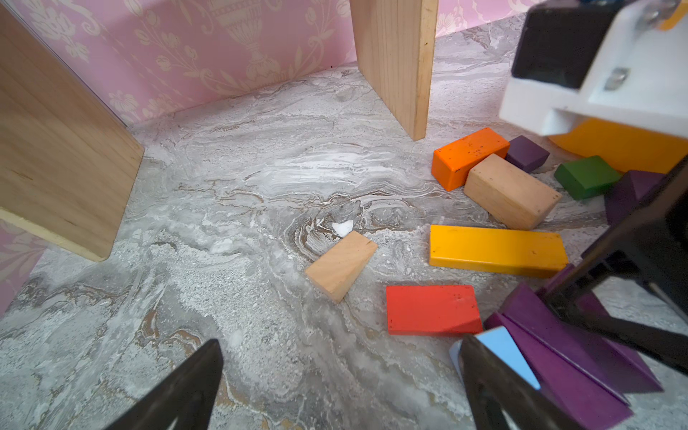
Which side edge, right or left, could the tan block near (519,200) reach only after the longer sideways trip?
Left.
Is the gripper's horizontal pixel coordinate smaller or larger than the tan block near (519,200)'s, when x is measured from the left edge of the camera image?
Smaller.
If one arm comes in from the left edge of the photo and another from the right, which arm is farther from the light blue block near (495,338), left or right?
Left.
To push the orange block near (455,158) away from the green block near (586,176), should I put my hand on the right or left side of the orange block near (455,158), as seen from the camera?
Right.
